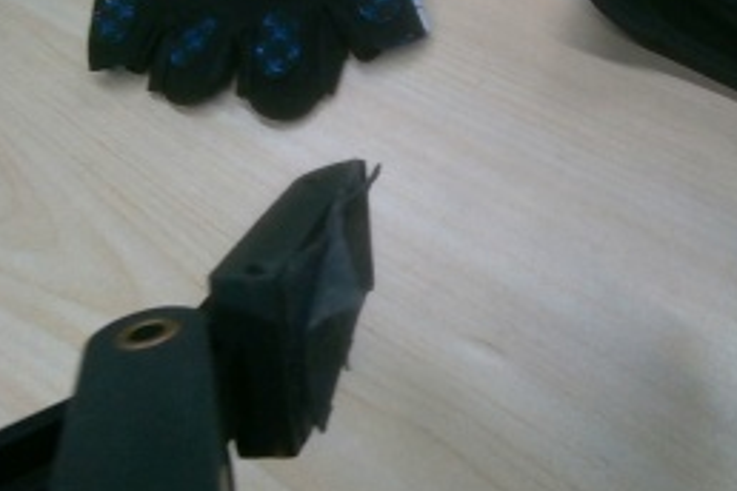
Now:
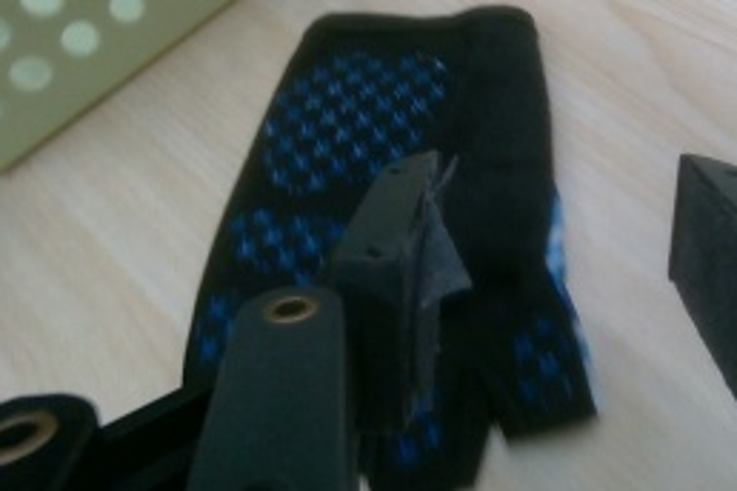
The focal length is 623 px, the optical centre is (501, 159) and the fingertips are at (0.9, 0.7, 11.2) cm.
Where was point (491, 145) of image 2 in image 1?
out of view
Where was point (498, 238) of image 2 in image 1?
out of view
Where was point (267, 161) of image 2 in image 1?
out of view
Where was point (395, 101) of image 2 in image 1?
out of view
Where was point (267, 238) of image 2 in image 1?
out of view
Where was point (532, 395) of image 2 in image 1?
[370, 16]
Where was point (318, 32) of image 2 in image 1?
out of view
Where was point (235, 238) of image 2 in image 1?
out of view
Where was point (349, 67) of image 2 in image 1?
out of view
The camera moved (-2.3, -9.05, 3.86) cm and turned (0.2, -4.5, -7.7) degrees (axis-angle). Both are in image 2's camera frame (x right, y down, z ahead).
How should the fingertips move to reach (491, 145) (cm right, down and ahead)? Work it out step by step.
In image 1: out of view, so can't triangulate
Depth: about 16.6 cm
Right of the camera = (x - centre x) * depth / focal length = (491 - 501) * 16.6 / 623 = -0.3 cm
Down from the camera = (y - centre y) * depth / focal length = (145 - 159) * 16.6 / 623 = -0.4 cm
Offset = (right, down, depth) - fingertips = (-0.3, -0.4, 16.6) - (0.9, 0.7, 11.2) = (-1.2, -1.1, 5.4) cm
Is that point where the fingertips would close? no
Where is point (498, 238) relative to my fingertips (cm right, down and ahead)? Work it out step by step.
In image 1: out of view, so can't triangulate
Depth: about 14.7 cm
Right of the camera = (x - centre x) * depth / focal length = (498 - 501) * 14.7 / 623 = -0.1 cm
Down from the camera = (y - centre y) * depth / focal length = (238 - 159) * 14.7 / 623 = 1.9 cm
Offset = (right, down, depth) - fingertips = (-0.1, 1.9, 14.7) - (0.9, 0.7, 11.2) = (-1.0, 1.2, 3.5) cm
Is that point where the fingertips would close? no
